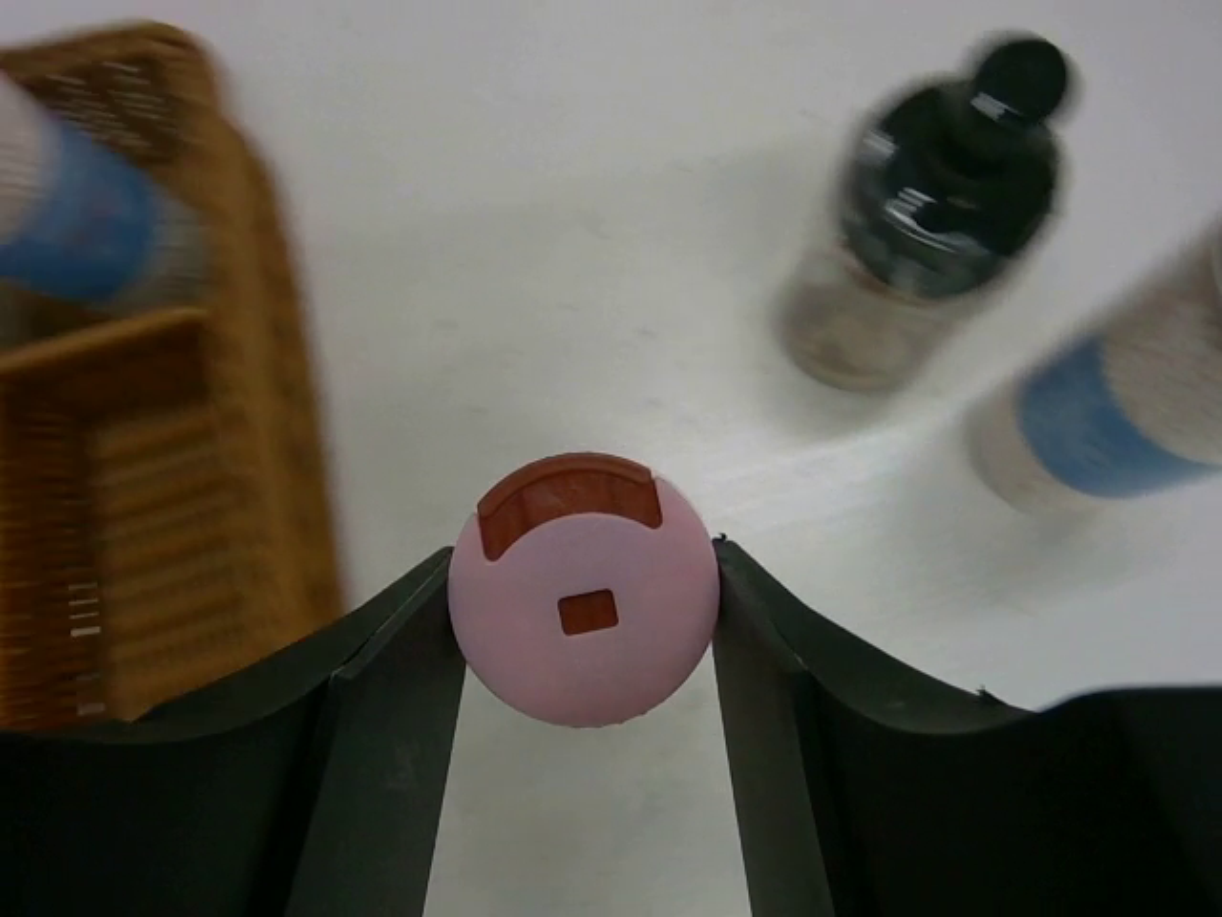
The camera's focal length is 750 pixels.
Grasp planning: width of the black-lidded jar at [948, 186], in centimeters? Somewhere near 5.2 cm.
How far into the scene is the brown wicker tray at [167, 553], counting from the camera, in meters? Close to 0.296 m.
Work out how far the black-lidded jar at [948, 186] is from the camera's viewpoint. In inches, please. Around 7.5 in.
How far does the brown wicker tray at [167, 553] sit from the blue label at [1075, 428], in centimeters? Around 32.7 cm.
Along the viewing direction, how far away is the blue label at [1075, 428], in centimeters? 22.0 cm from the camera.
